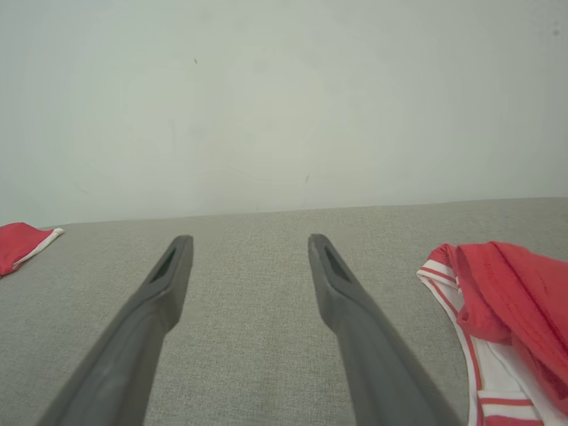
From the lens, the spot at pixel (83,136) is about 61.2 cm away.
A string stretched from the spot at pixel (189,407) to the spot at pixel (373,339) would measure 19.7 cm.
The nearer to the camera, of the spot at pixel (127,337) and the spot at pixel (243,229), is the spot at pixel (127,337).
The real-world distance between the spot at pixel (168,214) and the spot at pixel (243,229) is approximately 34.8 cm.
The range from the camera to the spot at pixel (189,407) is 20.5 cm.
